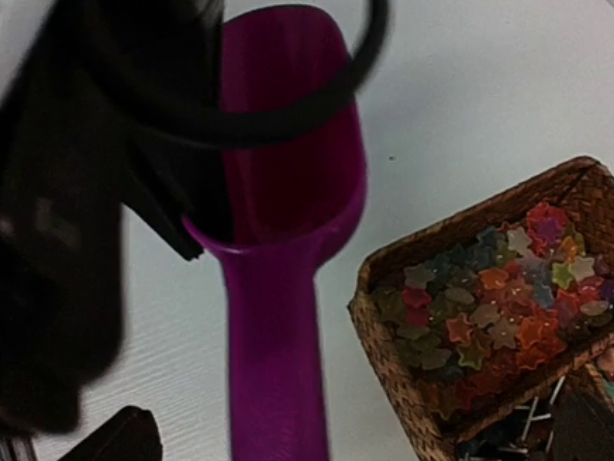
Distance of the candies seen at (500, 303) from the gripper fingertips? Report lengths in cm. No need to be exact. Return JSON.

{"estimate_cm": 25}

